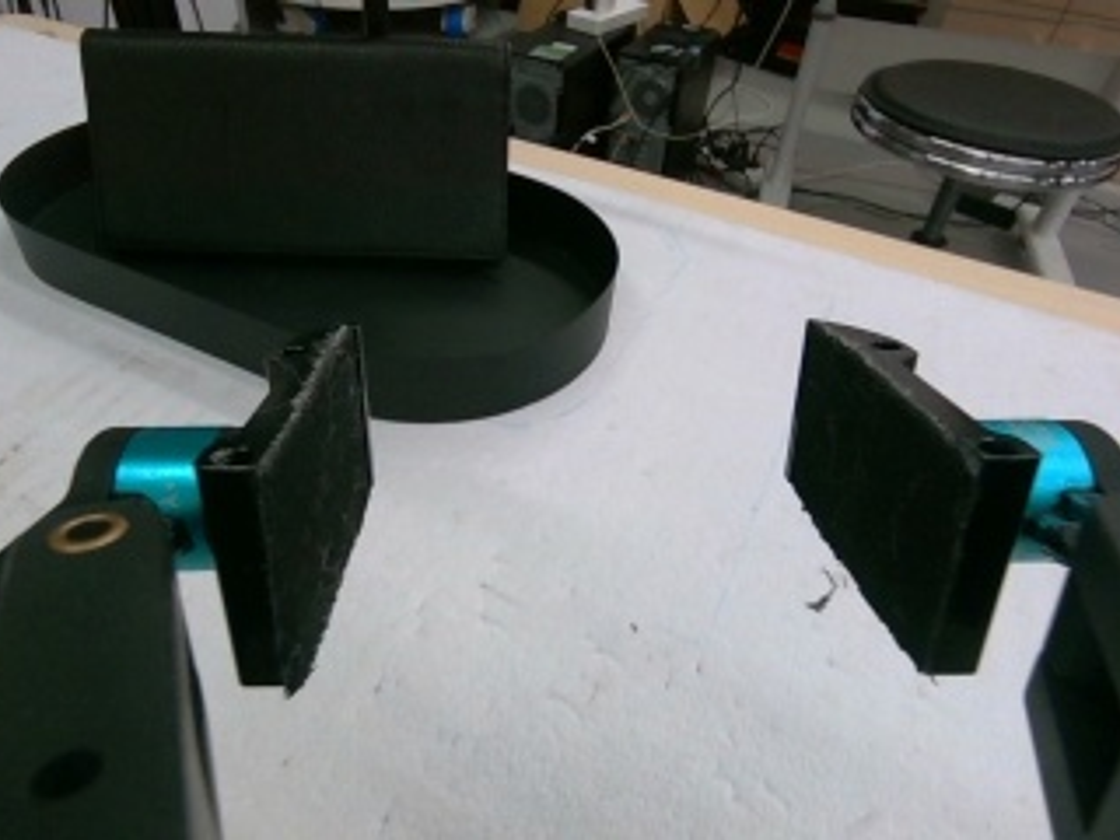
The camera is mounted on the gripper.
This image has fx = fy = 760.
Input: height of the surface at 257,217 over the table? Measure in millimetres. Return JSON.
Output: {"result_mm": 23}
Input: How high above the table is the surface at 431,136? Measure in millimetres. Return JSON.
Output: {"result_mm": 57}
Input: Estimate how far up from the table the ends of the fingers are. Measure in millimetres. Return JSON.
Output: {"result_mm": 107}
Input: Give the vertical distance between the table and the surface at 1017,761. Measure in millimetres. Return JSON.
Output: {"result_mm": 0}
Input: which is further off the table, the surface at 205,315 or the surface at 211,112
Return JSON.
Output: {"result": "surface at 211,112"}
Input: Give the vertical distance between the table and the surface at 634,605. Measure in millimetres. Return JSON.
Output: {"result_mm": 0}
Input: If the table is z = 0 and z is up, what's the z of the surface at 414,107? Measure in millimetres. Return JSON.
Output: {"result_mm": 67}
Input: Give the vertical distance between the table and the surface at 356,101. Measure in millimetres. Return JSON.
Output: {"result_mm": 68}
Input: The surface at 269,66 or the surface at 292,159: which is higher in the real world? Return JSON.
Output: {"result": "surface at 269,66"}
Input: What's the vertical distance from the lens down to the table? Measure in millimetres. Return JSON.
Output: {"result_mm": 188}
